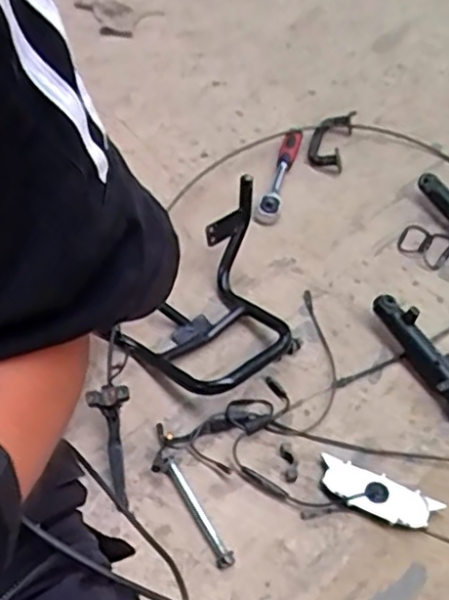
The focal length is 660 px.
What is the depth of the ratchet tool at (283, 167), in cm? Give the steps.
Opposite edges: (294, 129), (264, 224)
Real size across the view ≈ 16.1 cm
Size in the image = √((294 - 264)² + (224 - 129)²) = 100 px
Depth = focal length · real size / size in the image = 660 · 16.1 / 100 = 106.3 cm
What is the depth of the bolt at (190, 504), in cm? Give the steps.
Opposite edges: (160, 458), (231, 566)
Real size across the view ≈ 15.0 cm
Size in the image = √((231 - 160)² + (566 - 458)²) = 129 px
Depth = focal length · real size / size in the image = 660 · 15.0 / 129 = 76.7 cm
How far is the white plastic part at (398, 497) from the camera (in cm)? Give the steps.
Opposite edges: (321, 454), (443, 509)
Real size across the view ≈ 16.2 cm
Size in the image = √((443 - 321)² + (509 - 454)²) = 134 px
Depth = focal length · real size / size in the image = 660 · 16.2 / 134 = 79.8 cm
